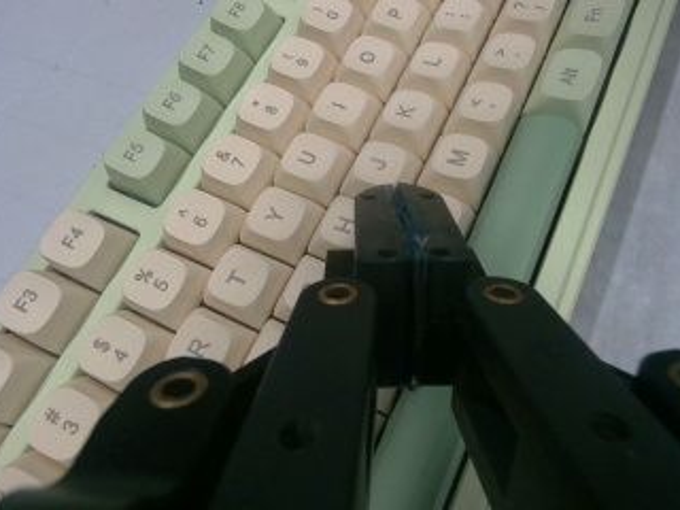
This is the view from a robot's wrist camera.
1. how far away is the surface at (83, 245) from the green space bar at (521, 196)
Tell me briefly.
11.4 cm
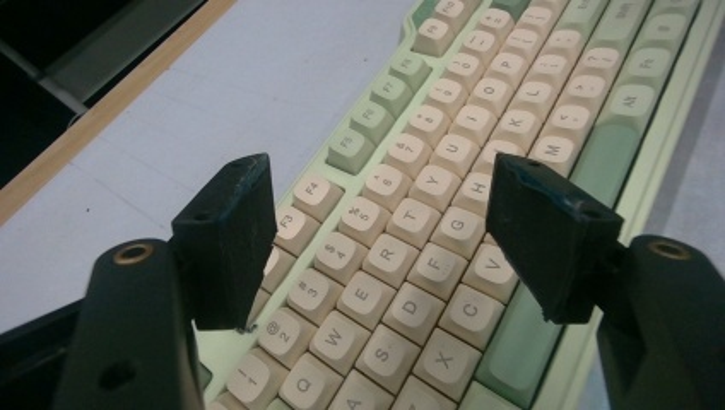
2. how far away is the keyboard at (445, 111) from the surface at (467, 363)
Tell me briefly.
11.2 cm
